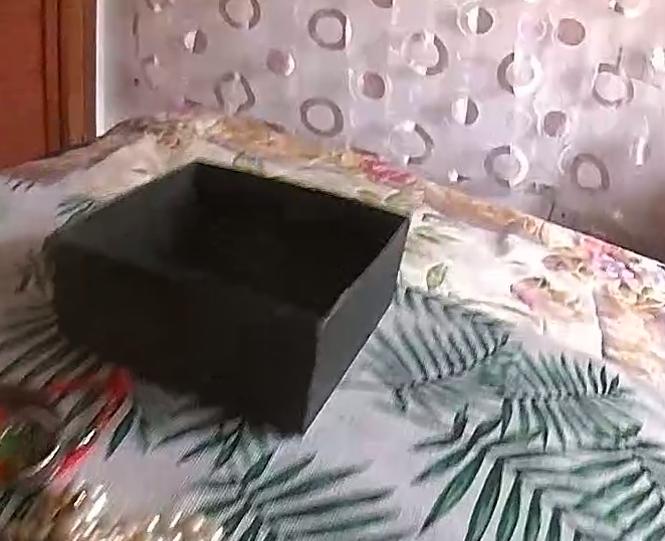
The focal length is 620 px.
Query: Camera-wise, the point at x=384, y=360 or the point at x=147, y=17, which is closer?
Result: The point at x=384, y=360.
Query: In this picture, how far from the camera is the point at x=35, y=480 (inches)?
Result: 7.4 in.
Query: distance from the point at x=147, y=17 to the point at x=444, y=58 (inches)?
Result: 42.5 in.
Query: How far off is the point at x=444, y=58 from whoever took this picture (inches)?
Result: 77.8 in.
